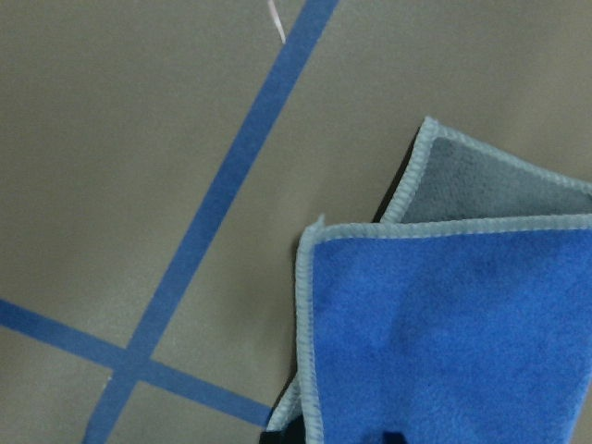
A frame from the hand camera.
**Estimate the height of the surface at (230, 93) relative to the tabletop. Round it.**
0.00 metres

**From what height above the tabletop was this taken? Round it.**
0.16 metres

